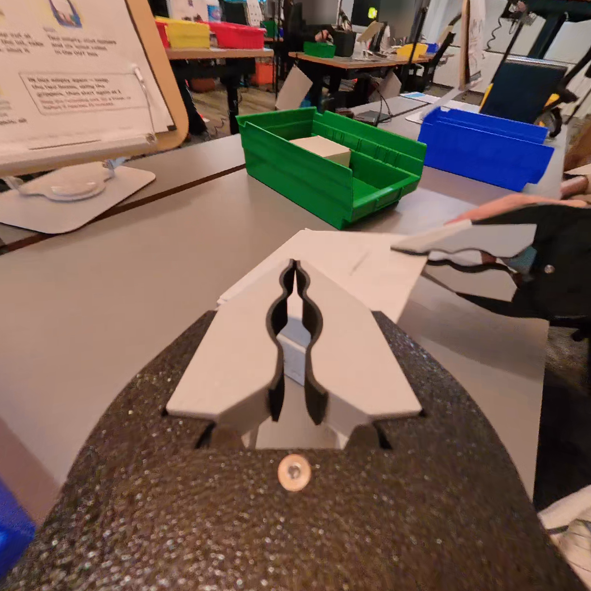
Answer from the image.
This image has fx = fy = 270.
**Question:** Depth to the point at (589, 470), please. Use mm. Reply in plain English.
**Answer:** The estimated depth of the point at (589, 470) from the camera is 272 mm.

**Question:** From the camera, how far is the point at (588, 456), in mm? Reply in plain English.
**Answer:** Looking through the camera, the point at (588, 456) is about 281 mm away.

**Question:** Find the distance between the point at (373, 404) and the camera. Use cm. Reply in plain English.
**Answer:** Seen from the camera, the point at (373, 404) lies at a depth of 6.7 cm.

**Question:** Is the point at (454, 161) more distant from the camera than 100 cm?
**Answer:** nope

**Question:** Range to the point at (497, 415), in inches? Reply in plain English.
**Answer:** Along the camera's viewing axis, the point at (497, 415) is 9.7 in out.

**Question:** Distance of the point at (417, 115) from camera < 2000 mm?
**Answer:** yep

